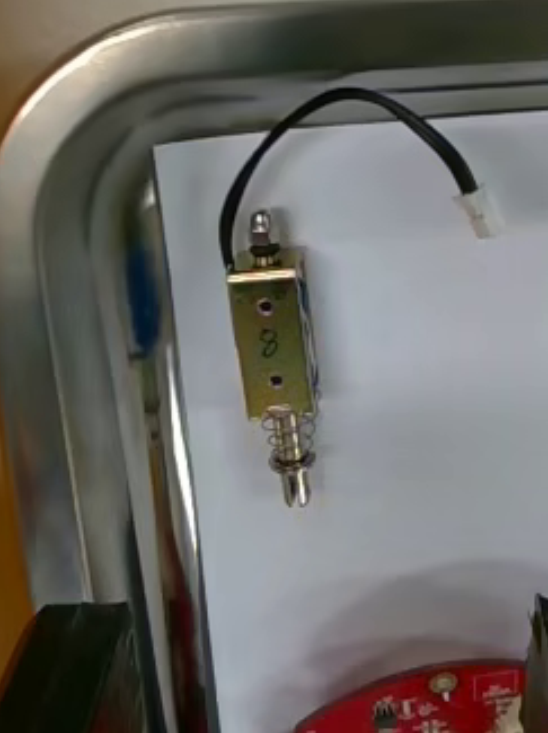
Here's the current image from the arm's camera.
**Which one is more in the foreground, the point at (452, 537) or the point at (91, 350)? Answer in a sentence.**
The point at (91, 350) is closer.

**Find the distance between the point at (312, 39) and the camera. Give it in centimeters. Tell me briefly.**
13.5 centimetres.

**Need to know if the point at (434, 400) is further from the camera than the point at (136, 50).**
yes

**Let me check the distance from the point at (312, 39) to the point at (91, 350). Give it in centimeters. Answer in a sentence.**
My estimate is 6.9 centimetres.

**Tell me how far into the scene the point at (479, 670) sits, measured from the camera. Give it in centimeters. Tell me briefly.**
Somewhere near 19.9 centimetres.

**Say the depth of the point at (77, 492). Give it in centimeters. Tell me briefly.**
Roughly 16.4 centimetres.

